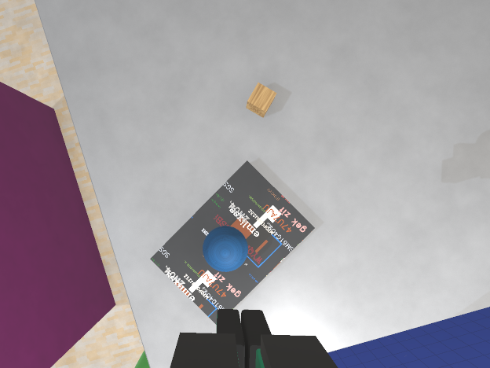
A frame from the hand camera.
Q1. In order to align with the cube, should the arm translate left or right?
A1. Right.

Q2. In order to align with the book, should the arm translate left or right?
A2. Right.

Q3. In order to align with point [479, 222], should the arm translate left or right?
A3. Right.

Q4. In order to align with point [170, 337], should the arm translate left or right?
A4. Left.

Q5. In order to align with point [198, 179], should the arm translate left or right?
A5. Left.

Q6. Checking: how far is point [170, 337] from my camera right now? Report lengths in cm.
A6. Approximately 40.6 cm.

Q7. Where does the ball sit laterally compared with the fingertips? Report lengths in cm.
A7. 0.1 cm left.

